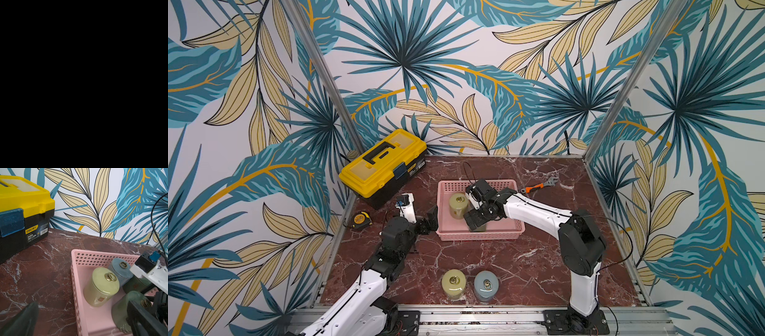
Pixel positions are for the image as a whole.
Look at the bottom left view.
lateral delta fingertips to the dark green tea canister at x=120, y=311 103 millimeters right
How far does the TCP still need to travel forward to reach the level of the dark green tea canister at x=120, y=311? 95 millimeters
